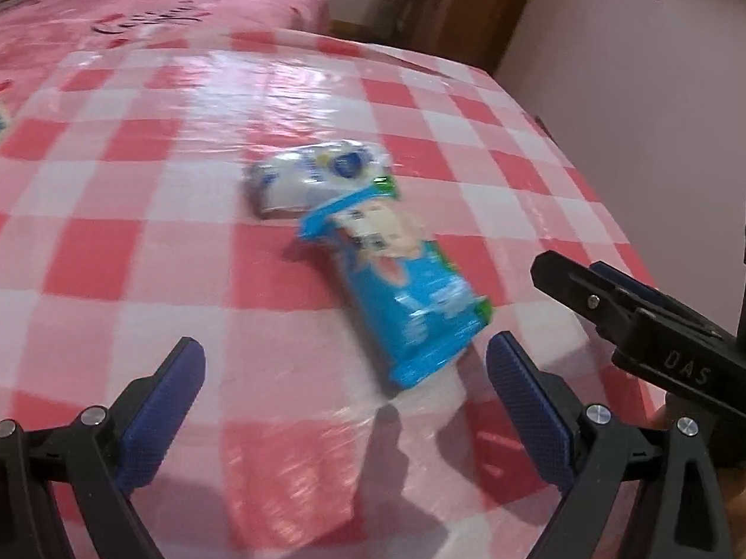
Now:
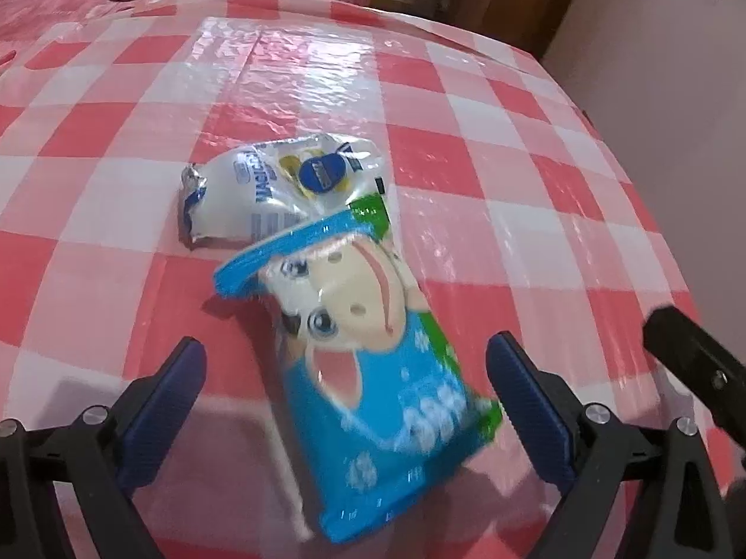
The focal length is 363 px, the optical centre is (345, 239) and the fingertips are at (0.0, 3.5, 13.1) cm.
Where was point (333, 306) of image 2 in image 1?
[382, 232]
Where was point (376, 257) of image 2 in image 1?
[399, 209]
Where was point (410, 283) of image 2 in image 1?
[420, 226]
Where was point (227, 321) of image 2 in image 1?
[299, 262]
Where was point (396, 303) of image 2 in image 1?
[416, 235]
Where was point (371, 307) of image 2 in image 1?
[403, 235]
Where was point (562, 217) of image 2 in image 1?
[516, 192]
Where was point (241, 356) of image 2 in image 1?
[313, 283]
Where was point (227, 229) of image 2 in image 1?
[290, 202]
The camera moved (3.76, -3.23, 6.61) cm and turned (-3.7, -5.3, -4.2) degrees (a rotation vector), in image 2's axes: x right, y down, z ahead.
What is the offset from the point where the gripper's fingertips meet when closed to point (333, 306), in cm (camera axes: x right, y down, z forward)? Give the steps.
Same point in image 1: (382, 232)
Lens distortion: small
Without the rotation = (382, 232) rotated by (3.7, 5.3, 4.2) degrees = (418, 212)
Shift in y = 212 - 306 = -94 px
Pixels from centre = 212 - 239 = -27 px
Depth = (focal length * move down - pixels from centre * move ahead) / shift = (363 * (-3.23) - (-27) * 6.61) / (-94) = (-1172.49 - (-178.47)) / (-94) = -994.02 / (-94) = 10.6 cm
Right of the camera = (x - centre x) * depth / focal length = (333 - 345) * 10.6 / 363 = -0.4 cm
Down from the camera = (y - centre y) * depth / focal length = (306 - 239) * 10.6 / 363 = 2.0 cm
From the fingertips = (right, down, depth) - fingertips = (-0.4, 2.0, 10.6) - (0.0, 3.5, 13.1) = (-0.4, -1.5, -2.5) cm
Would closing now pinch that exact spot? no
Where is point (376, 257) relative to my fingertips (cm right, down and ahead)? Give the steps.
Same point in image 1: (399, 209)
Lens distortion: small
Without the rotation = (399, 209) rotated by (3.7, 5.3, 4.2) degrees = (437, 190)
Shift in y = 190 - 257 = -67 px
Pixels from centre = 190 - 239 = -49 px
Depth = (focal length * move down - pixels from centre * move ahead) / shift = (363 * (-3.23) - (-49) * 6.61) / (-67) = (-1172.49 - (-323.89)) / (-67) = -848.6 / (-67) = 12.7 cm
Right of the camera = (x - centre x) * depth / focal length = (376 - 345) * 12.7 / 363 = 1.1 cm
Down from the camera = (y - centre y) * depth / focal length = (257 - 239) * 12.7 / 363 = 0.6 cm
From the fingertips = (right, down, depth) - fingertips = (1.1, 0.6, 12.7) - (0.0, 3.5, 13.1) = (1.1, -2.9, -0.4) cm
Would closing now pinch that exact spot? no
